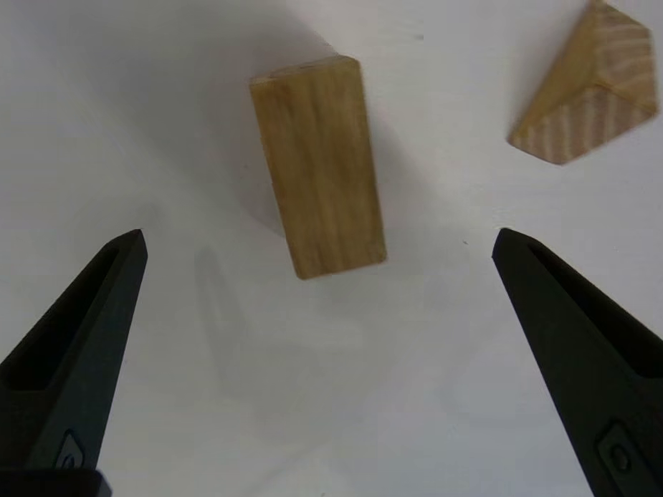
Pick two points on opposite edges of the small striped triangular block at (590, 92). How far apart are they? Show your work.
Actual span ≈ 3.2 cm
Endpoints: (551, 69), (641, 123)
Span in the image = √((641 - 551)² + (123 - 69)²) = 105 px
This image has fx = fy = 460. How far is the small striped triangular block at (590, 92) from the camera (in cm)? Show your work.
Depth = focal length × actual span / span in the image = 460 × 3.2 / 105 = 14.0 cm
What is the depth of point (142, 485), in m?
0.23
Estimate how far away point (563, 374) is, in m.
0.09
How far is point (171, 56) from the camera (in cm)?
14.1
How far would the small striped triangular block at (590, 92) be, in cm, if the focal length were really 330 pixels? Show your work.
Depth = focal length × actual span / span in the image = 330 × 3.2 / 105 = 10.1 cm
